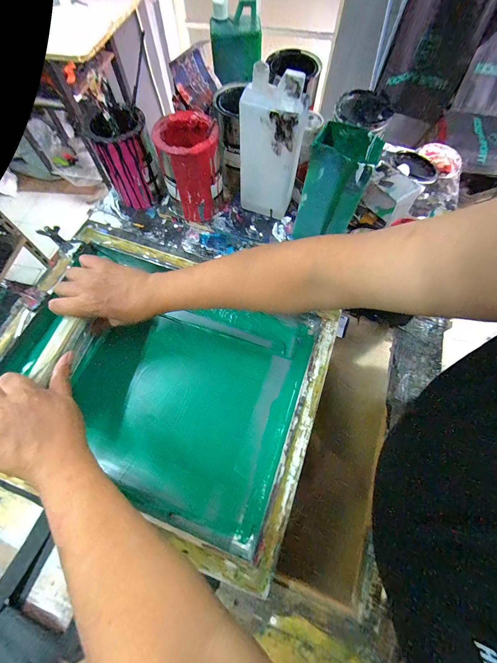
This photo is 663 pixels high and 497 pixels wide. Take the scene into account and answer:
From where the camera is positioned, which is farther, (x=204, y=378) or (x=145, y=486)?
(x=204, y=378)

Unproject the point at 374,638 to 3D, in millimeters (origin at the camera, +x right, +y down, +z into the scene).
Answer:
(152, 369, 318)

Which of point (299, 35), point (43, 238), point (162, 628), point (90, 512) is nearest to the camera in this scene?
point (162, 628)

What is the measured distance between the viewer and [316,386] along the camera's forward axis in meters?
0.397

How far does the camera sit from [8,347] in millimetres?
410

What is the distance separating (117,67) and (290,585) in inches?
80.11

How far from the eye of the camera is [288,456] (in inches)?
14.10

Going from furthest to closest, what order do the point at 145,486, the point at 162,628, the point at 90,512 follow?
the point at 145,486
the point at 90,512
the point at 162,628

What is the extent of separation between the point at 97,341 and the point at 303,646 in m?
0.488

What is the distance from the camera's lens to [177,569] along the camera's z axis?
22.7cm

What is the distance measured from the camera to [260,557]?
0.314 metres

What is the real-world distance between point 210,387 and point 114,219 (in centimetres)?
42.2

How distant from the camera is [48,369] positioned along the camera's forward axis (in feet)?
1.083

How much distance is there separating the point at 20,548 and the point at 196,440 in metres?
0.253

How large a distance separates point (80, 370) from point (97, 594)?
286 millimetres

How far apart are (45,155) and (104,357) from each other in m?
1.783

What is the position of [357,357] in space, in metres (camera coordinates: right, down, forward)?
(0.265, 0.063, 0.640)

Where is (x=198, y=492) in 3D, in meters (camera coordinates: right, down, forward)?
(-0.072, 0.230, 0.377)

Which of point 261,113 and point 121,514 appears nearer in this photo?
point 121,514

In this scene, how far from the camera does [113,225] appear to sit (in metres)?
0.562

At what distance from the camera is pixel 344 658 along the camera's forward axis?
12.26 inches

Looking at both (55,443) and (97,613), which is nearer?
(97,613)

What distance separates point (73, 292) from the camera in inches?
13.55
